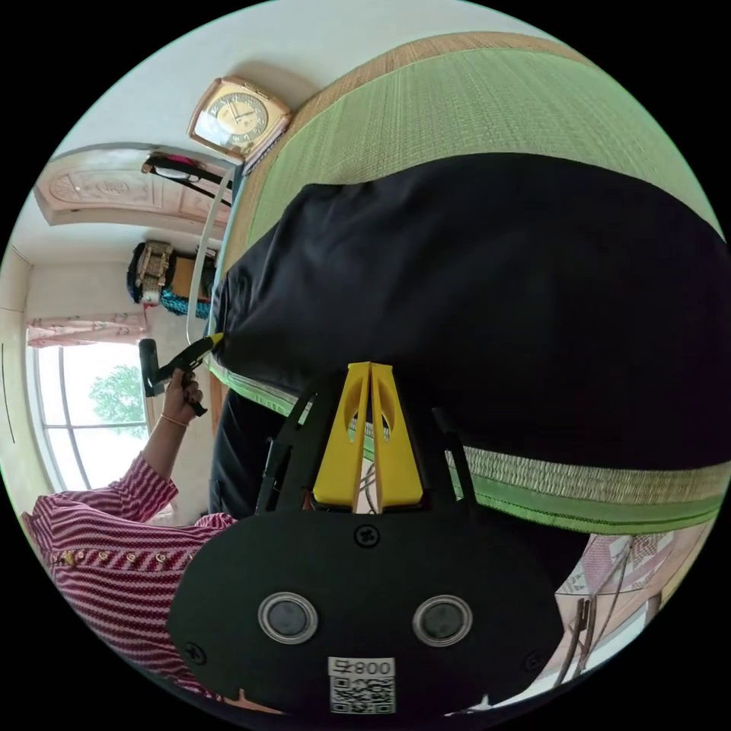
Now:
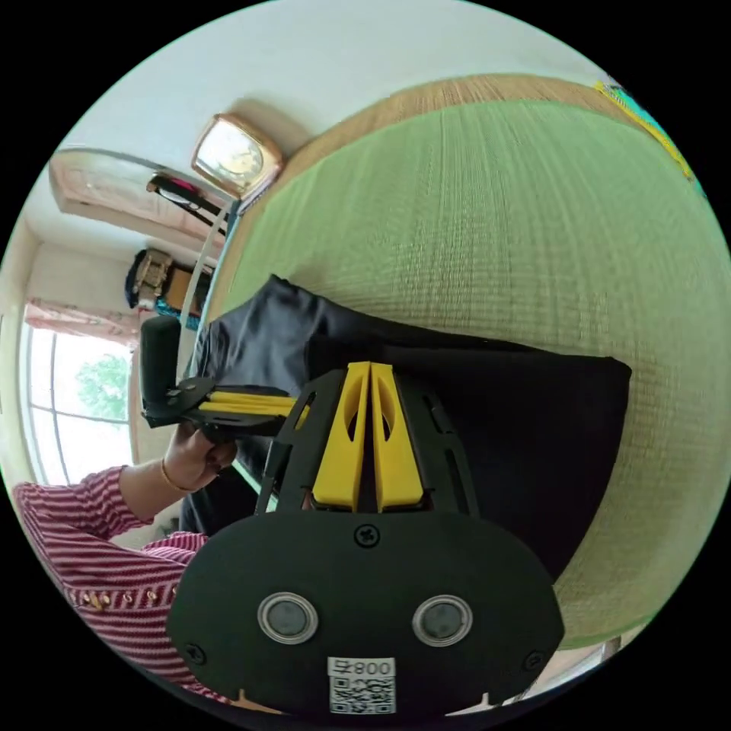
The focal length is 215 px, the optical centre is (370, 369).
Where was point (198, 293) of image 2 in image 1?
[204, 278]
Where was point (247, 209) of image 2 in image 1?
[255, 166]
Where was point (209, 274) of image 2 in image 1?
[213, 256]
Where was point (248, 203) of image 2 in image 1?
[255, 161]
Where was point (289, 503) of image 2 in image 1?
on the gripper
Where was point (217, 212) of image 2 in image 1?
[219, 180]
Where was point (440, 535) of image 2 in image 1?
on the gripper
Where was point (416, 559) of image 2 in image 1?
on the gripper
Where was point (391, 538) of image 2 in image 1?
on the gripper
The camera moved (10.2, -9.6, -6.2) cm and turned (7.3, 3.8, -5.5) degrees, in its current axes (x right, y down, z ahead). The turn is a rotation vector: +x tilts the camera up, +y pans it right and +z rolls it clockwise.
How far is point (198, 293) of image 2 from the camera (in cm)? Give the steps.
In image 1: (204, 278)
Lens distortion: too large to triangulate
Depth by eye ≈ 171.4 cm
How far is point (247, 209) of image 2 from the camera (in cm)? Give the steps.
In image 1: (255, 166)
Lens distortion: too large to triangulate
Depth by eye ≈ 69.6 cm
